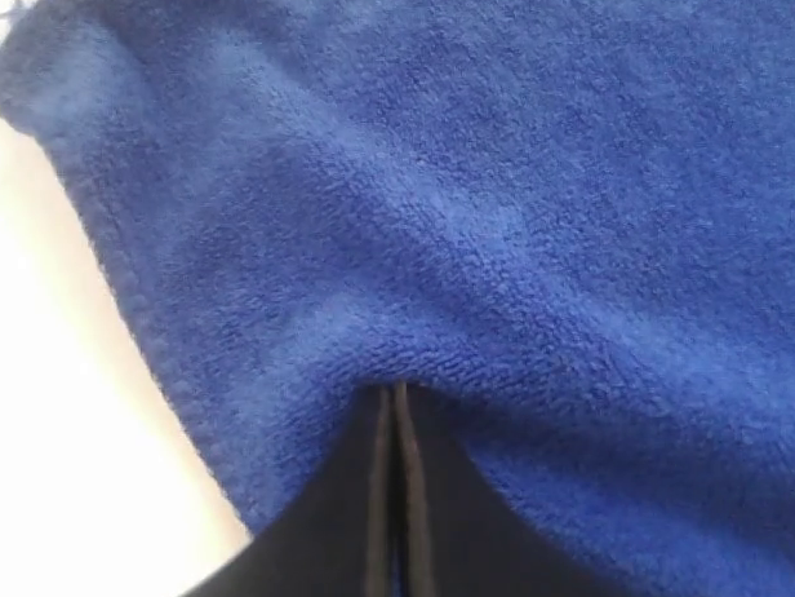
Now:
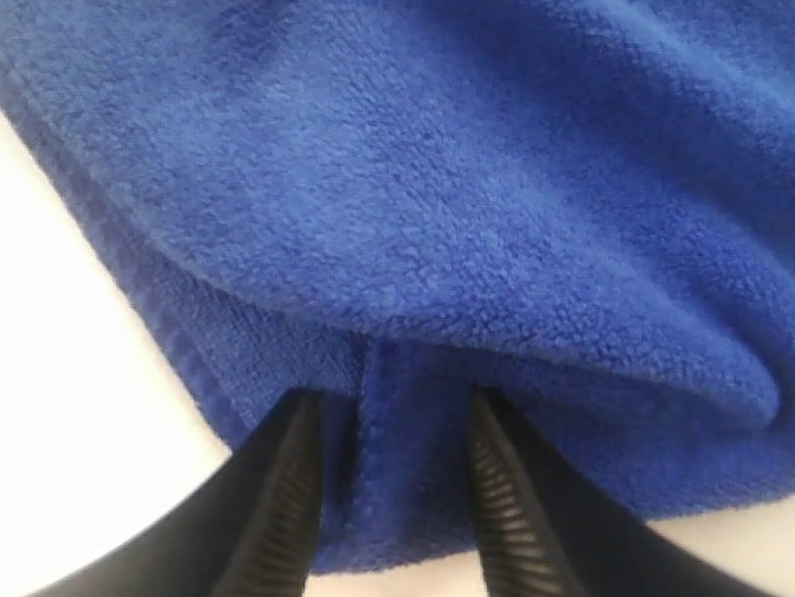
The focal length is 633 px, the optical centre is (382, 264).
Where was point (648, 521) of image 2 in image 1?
on the gripper
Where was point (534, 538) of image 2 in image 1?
on the gripper
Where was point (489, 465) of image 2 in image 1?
on the gripper
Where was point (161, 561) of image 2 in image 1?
on the gripper
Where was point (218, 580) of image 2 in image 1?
on the gripper
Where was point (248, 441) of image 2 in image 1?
on the gripper
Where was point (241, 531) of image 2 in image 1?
on the gripper
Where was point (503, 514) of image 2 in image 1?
on the gripper
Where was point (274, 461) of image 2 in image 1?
on the gripper
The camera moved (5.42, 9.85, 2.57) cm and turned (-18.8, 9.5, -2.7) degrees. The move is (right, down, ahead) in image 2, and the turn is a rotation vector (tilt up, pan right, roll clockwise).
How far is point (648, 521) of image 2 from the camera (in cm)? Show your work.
Same point in image 1: it moves with the camera, so can't triangulate
Estimated depth ≈ 7.4 cm
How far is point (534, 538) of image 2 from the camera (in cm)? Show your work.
Same point in image 1: it moves with the camera, so can't triangulate
Estimated depth ≈ 8.8 cm
